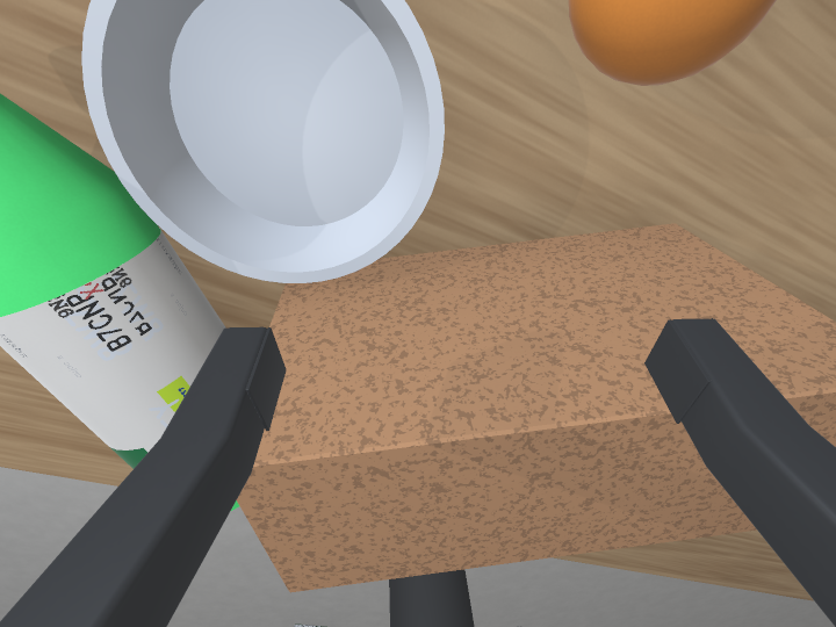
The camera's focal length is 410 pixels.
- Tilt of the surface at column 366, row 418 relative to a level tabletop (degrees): 90°
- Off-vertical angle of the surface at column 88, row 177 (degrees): 4°
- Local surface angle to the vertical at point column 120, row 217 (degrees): 10°
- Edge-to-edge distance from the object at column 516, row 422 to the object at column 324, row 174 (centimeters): 1 centimeter
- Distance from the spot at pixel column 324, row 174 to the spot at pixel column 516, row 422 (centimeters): 12 centimeters
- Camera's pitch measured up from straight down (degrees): 34°
